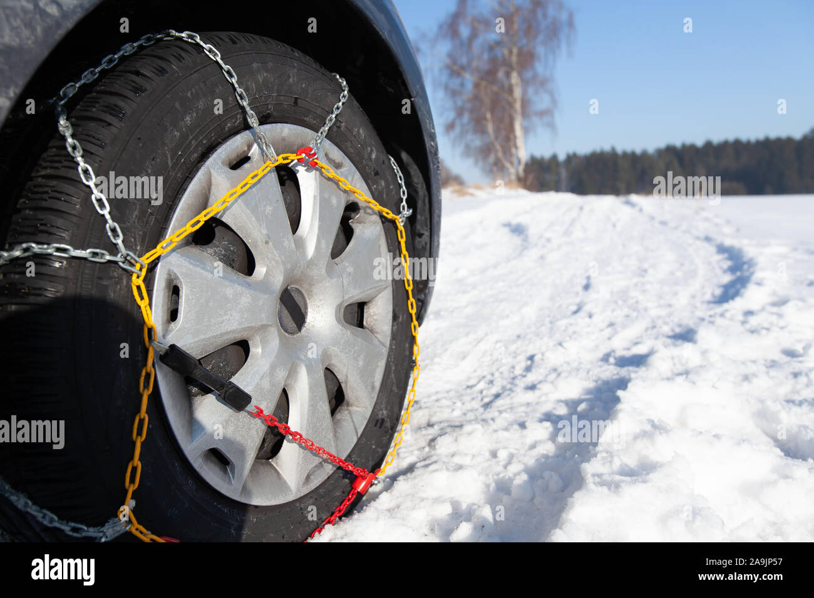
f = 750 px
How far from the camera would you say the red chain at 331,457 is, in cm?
About 86.9 cm
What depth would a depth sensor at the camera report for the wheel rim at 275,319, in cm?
About 79.6 cm
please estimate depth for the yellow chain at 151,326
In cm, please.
About 66.6 cm
